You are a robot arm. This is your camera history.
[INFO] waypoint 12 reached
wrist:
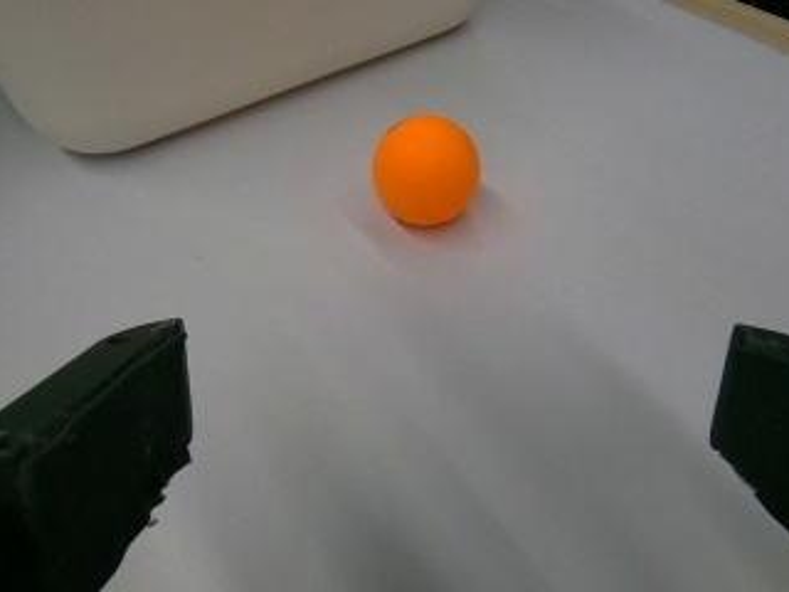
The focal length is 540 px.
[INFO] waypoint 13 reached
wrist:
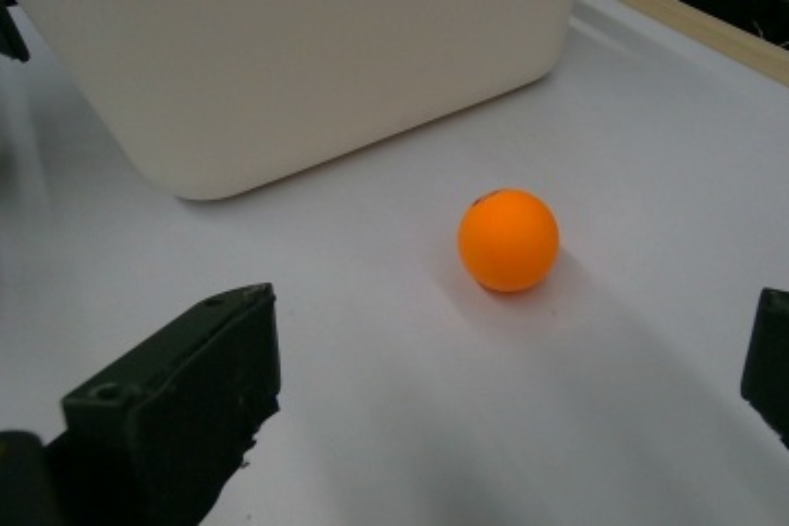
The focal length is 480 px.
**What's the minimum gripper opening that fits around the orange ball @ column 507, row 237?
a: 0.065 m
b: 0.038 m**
b

